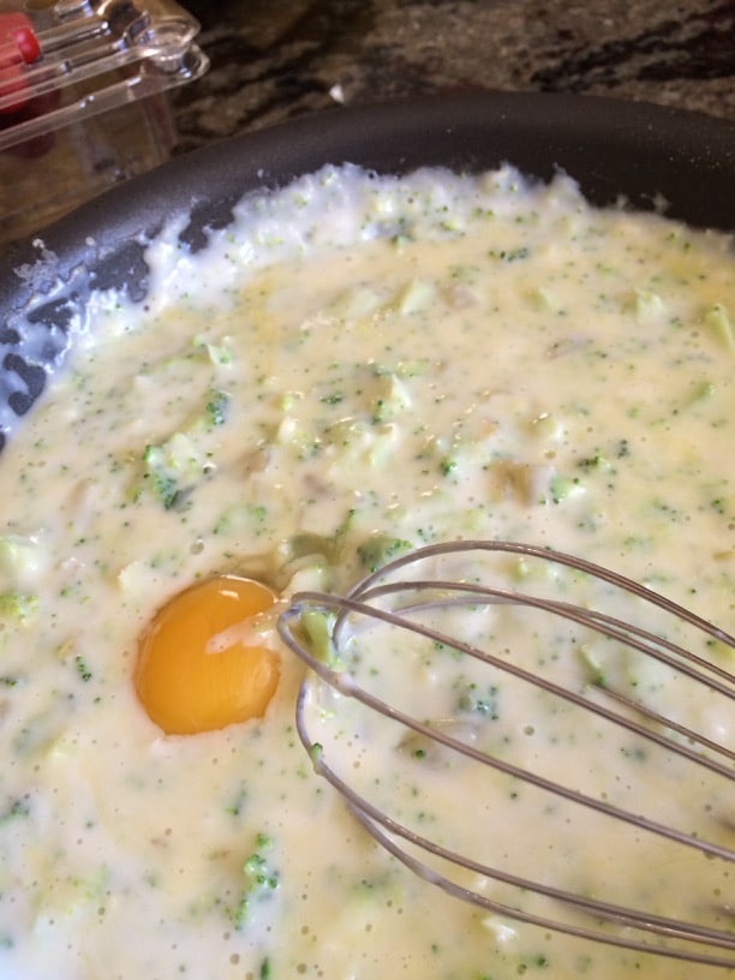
I want to know how far the green broccoli bit at (256,882) is from the camera. -> That's 30.5 cm.
Based on this photo, what's the distance between the surface at (147,484) and the egg yolk at (207,658)? -> It's about 5.7 cm.
Tell me the distance from the camera to the egg yolk at (207,658). -> About 33.0 cm.
Estimate depth: the surface at (617,278). -> Estimated at 39.6 cm.
